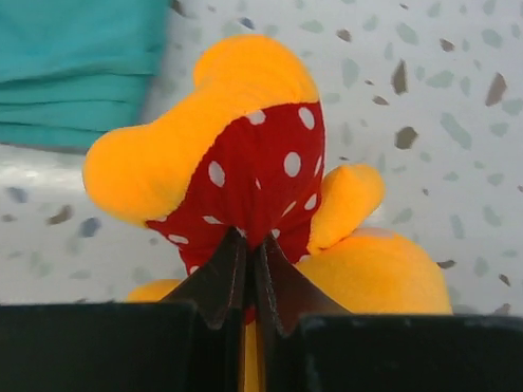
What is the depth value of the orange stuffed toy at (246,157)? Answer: 0.121 metres
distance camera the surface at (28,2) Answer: 0.252 metres
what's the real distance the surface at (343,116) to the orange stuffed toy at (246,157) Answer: 0.201 metres
